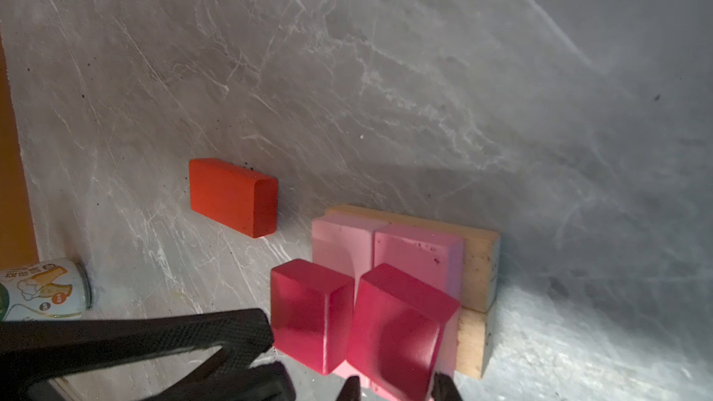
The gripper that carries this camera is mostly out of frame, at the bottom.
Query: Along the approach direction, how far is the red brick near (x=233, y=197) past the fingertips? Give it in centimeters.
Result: The red brick near (x=233, y=197): 10.0 centimeters.
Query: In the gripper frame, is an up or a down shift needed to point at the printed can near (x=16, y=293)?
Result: Go down.
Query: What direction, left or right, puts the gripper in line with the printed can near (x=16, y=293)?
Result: I'd say left.
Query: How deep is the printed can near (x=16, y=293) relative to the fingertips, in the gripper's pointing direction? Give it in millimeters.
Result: Still 180 millimeters.
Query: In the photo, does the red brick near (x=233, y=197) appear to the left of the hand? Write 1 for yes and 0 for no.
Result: 1
